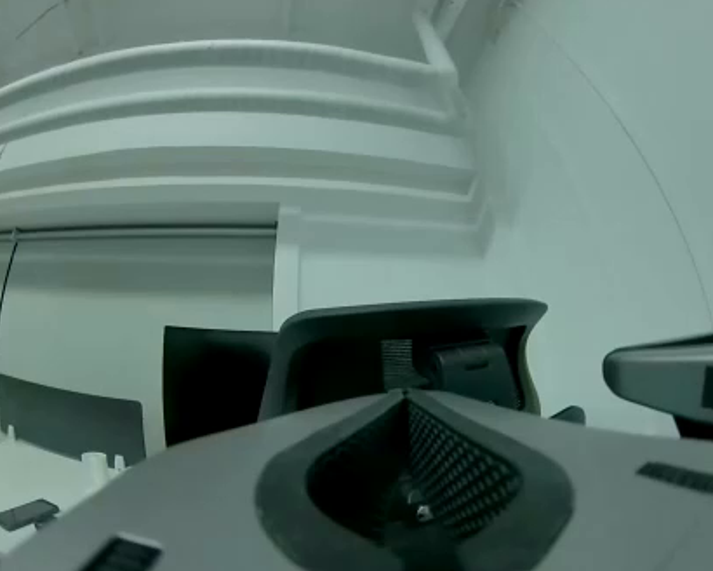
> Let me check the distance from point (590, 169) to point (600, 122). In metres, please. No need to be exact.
~0.19 m.
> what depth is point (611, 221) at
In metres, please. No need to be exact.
~0.64 m.
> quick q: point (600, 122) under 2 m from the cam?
Yes.
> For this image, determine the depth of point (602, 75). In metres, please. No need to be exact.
~0.54 m.
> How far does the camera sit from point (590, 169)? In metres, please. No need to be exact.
~0.69 m.
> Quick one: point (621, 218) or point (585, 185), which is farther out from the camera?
Point (585, 185).
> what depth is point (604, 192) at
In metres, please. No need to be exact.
~0.65 m.
